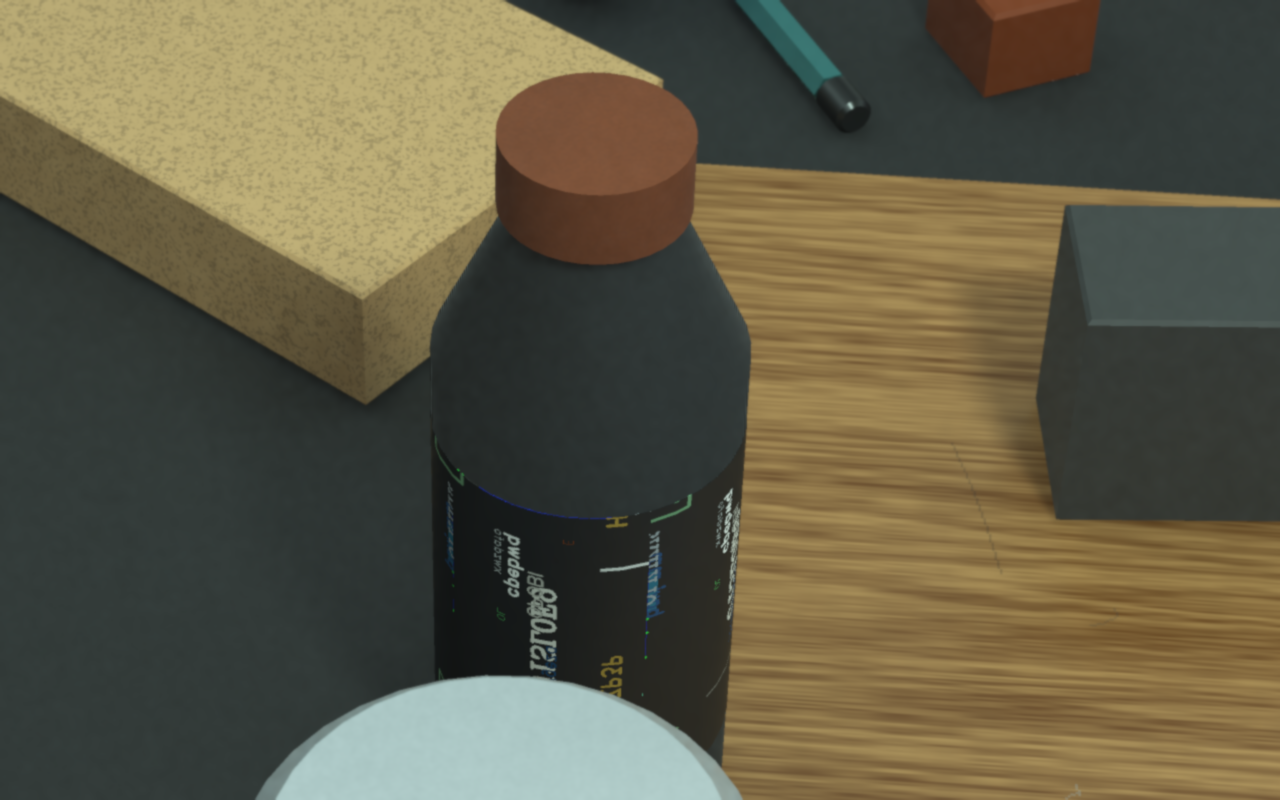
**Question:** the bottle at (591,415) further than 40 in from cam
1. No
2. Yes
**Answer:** 1.

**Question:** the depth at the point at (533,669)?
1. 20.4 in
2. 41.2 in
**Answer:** 1.

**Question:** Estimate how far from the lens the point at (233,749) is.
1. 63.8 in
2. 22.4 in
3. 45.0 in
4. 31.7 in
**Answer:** 2.

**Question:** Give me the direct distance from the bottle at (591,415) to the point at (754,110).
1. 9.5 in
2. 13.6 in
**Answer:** 1.

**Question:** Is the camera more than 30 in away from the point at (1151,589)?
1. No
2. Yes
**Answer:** 1.

